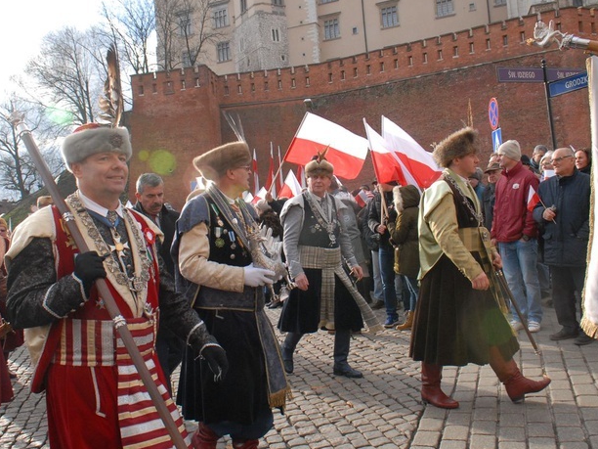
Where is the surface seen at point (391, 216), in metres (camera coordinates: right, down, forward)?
(1.23, -0.10, 8.43)

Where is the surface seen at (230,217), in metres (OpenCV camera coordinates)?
(-0.41, -0.04, 3.74)

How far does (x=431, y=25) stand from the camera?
153ft

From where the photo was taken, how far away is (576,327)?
6625 millimetres

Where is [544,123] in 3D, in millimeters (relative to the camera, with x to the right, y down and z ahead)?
(10486, -4297, 27232)

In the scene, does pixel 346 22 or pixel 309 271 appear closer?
pixel 309 271

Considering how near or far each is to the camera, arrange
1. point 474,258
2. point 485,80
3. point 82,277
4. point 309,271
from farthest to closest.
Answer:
point 485,80 > point 309,271 > point 474,258 > point 82,277

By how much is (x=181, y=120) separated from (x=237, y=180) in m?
29.0

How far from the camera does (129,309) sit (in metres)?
2.55

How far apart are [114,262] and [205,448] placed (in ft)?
5.45

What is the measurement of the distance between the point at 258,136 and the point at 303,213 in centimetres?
2752

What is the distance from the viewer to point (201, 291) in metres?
3.71

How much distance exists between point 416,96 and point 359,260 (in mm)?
22348

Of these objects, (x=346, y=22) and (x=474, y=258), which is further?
(x=346, y=22)

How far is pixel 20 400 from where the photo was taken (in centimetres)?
600

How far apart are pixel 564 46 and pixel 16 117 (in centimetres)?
273

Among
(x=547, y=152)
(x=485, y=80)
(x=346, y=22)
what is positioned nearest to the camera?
(x=547, y=152)

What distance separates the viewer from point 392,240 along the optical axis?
7.89 metres

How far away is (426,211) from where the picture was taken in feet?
15.4

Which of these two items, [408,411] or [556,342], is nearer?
[408,411]

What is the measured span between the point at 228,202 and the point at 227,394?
112 centimetres

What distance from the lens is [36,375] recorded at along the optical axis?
2.45 metres

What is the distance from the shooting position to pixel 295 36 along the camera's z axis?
48892 millimetres
